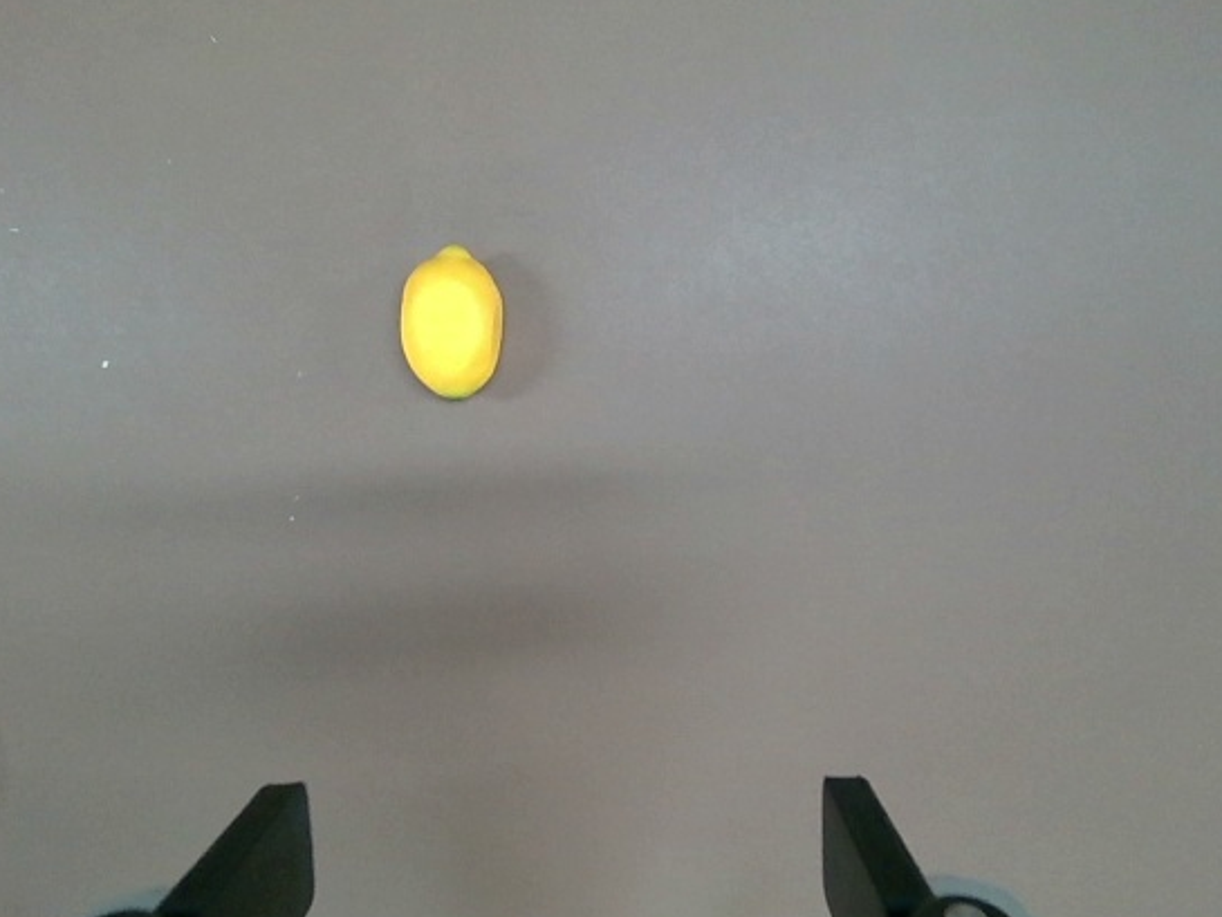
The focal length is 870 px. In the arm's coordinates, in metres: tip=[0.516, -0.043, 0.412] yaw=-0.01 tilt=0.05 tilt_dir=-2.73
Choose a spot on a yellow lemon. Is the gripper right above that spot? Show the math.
Yellow lemon: pixel (451, 306)
Going straight down, the gripper lands at: (632, 481)
Error right in the image ≈ -0.104 m
Error up in the image ≈ 0.114 m
Image right, in the arm's axes = (cos(yaw), sin(yaw)) = (cos(-0.01), sin(-0.01)) = (1.000, -0.010)
Image up, in the arm's axes = (-sin(yaw), cos(yaw)) = (0.010, 1.000)
Move = error right × image right + error up × image up = -0.104 × (1.000, -0.010) + 0.114 × (0.010, 1.000) = (-0.103, 0.115) m
Target = tip + move = (0.516, -0.043) + (-0.103, 0.115) = (0.413, 0.072) m
Distance to move = √((-0.103)² + 0.115²) = 0.154 m
Lined up (within 0.02 m)? 0.154 ≥ 0.02, so no
